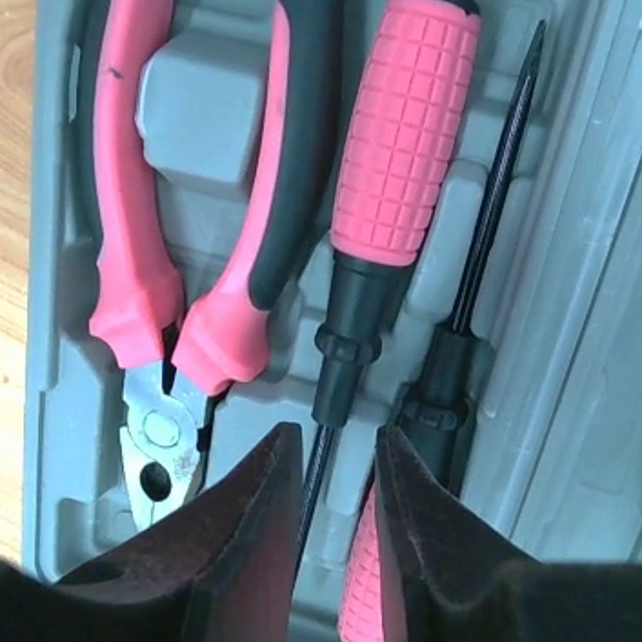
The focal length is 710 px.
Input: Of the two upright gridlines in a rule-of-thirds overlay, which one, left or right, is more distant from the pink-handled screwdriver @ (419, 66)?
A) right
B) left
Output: B
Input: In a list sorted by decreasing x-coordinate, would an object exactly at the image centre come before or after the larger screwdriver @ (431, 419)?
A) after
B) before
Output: A
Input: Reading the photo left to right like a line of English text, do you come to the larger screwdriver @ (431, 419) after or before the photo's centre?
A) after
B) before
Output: A
